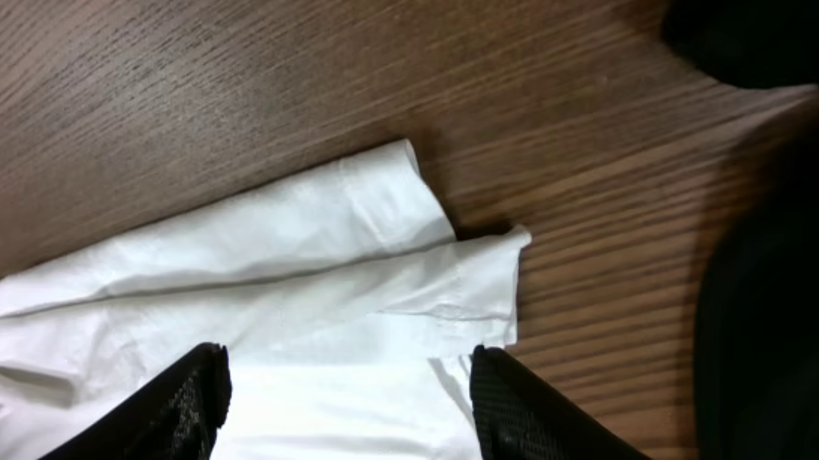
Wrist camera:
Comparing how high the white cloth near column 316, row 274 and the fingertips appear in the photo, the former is higher.
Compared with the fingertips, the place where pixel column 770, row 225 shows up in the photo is higher.
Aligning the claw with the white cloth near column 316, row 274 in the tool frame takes 1 centimetre left and 4 centimetres down.
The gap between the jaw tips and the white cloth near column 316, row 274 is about 11 centimetres.
